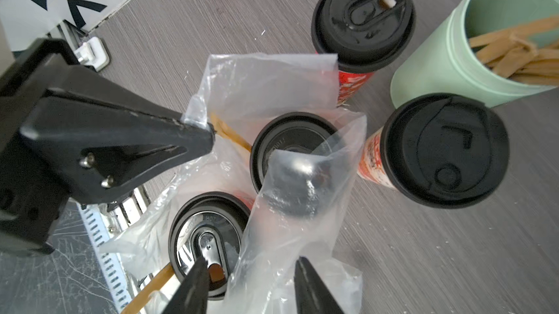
In a coordinate system for this image where y increases upward, would the red cup @ (362,17) get a lower y value than the red-and-cream cup @ (446,151)?
Answer: No
In the camera view, which side of the green cup @ (435,70), right or left, faces toward the gripper?
Answer: Left
If the red cup @ (362,17) is to end up where the red-and-cream cup @ (446,151) is now, must it go left or right in the camera view?
Answer: Right
Was the camera aimed too far right to have the red-and-cream cup @ (446,151) centred?
Answer: No
Where should a highlight box go to cover the green cup @ (435,70), right or left?
Answer: Right
